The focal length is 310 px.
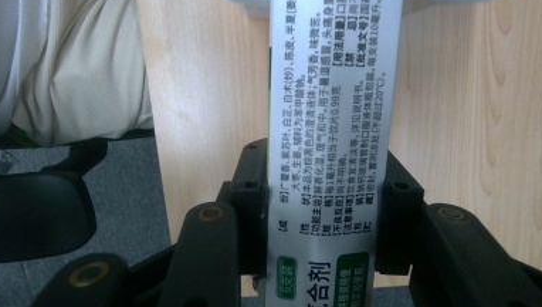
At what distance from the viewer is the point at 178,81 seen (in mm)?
300

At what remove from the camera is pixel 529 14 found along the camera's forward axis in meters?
0.283

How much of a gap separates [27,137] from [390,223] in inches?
16.95

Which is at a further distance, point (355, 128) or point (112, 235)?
point (112, 235)

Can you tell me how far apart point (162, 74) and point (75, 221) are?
18.1 centimetres

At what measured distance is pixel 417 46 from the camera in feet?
0.955

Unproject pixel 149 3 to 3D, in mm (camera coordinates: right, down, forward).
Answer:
(-111, -137, 283)

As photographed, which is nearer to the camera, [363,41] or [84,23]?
[363,41]

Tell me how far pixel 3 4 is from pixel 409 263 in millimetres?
375

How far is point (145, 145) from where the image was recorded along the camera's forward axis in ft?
2.908

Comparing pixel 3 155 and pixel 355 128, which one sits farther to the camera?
pixel 3 155

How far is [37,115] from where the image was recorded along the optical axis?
34.5cm

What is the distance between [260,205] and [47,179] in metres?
0.325

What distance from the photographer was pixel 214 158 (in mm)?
319

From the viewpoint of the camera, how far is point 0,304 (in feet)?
3.510

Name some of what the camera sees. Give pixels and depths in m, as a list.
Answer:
- green-and-white medicine box [329,122]: 0.071 m

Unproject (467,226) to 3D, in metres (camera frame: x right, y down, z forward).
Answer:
(0.044, 0.016, 0.067)

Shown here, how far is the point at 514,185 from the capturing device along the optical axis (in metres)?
0.326
